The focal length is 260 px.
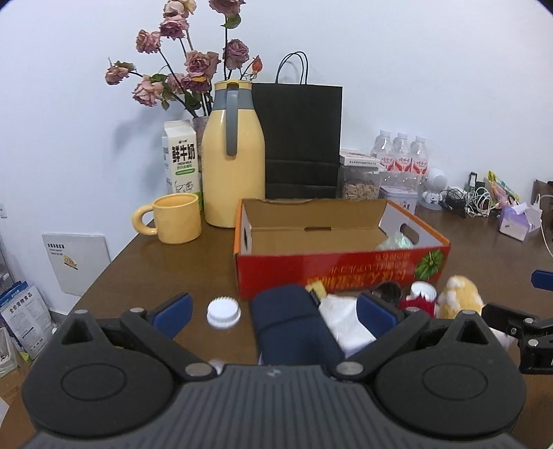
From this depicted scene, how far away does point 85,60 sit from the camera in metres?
0.575

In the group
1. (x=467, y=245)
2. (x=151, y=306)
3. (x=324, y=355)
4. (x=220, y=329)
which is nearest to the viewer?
(x=324, y=355)

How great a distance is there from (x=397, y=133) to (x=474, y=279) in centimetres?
52.6

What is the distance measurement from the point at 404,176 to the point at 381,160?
0.097m

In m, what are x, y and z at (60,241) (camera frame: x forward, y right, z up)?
(0.843, -0.934, -0.046)

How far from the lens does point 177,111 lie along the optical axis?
2.237 feet

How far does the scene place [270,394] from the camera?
0.051m

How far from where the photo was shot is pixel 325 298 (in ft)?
1.025

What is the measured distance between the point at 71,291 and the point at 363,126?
4.700 feet

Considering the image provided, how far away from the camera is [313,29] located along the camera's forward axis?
0.582 m

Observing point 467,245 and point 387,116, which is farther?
point 387,116

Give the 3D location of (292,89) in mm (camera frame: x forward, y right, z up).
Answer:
(574, 45, 350)

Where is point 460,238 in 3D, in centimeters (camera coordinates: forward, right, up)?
(53.1, 47.0, -1.9)

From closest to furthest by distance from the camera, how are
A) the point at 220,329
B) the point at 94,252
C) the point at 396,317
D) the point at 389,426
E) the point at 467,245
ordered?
the point at 389,426 < the point at 396,317 < the point at 220,329 < the point at 467,245 < the point at 94,252

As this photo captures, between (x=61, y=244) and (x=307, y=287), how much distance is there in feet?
3.627

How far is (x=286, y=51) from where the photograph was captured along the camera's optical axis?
0.615 metres

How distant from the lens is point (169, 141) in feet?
1.775

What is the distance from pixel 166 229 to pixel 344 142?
0.559 meters

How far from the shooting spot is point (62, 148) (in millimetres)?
699

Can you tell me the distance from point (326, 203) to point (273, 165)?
7.72 inches

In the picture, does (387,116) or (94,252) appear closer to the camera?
(387,116)

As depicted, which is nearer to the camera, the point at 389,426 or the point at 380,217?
the point at 389,426

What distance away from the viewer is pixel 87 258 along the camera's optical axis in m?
0.874
